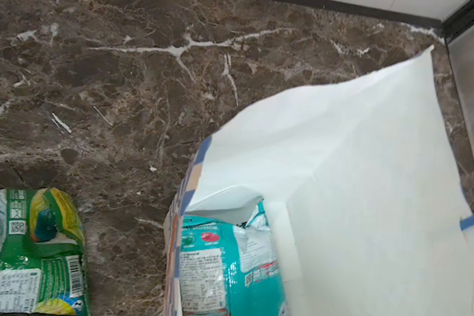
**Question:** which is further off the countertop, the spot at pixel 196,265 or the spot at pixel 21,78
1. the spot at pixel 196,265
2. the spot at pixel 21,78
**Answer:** 1.

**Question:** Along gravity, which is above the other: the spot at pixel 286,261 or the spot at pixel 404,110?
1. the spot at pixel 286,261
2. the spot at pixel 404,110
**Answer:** 2.

